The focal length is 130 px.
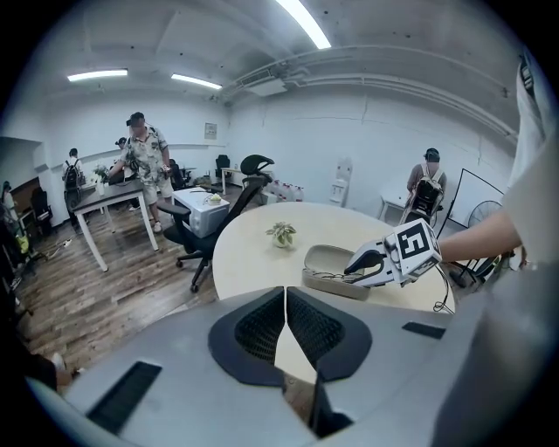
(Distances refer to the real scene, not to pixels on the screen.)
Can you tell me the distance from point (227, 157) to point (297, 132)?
108.73 inches

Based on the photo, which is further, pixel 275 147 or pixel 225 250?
pixel 275 147

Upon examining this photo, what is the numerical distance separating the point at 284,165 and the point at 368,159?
1888mm

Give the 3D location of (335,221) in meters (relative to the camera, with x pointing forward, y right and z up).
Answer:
(0.708, 0.305, 0.011)

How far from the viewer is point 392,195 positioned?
202.5cm

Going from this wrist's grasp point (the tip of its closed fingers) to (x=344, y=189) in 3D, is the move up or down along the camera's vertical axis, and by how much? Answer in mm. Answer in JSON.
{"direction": "up", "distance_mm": 704}

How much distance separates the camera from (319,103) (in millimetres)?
2198

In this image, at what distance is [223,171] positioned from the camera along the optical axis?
3170mm

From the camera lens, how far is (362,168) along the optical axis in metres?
2.193

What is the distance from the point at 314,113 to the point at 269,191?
2.139 metres

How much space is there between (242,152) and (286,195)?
2.268 m

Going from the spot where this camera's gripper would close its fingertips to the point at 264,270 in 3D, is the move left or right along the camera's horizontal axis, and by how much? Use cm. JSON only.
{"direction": "left", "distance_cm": 5.4}

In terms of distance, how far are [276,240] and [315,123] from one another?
10.070 ft

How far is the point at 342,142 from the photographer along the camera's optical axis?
7.362 ft

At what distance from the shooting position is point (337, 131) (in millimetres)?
2220

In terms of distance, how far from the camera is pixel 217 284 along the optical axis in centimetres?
27.6

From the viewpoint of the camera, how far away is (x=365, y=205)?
2372mm

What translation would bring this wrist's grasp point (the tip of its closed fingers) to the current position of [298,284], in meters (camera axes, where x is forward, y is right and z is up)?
(0.199, 0.034, -0.098)

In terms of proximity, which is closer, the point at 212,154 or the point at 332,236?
the point at 332,236

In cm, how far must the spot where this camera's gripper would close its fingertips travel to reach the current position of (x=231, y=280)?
23.8

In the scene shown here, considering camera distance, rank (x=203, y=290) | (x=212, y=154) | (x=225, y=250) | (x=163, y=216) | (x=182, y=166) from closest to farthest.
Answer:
(x=225, y=250)
(x=203, y=290)
(x=163, y=216)
(x=182, y=166)
(x=212, y=154)

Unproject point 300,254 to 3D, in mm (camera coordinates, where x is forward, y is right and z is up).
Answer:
(417, 63, -101)

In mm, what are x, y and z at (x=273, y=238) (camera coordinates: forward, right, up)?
(406, -23, -48)

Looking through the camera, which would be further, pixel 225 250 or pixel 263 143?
pixel 263 143

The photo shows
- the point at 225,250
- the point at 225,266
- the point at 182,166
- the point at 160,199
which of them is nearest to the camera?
the point at 225,266

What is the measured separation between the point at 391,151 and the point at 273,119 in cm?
280.6

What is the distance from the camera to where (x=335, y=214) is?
81.0 centimetres
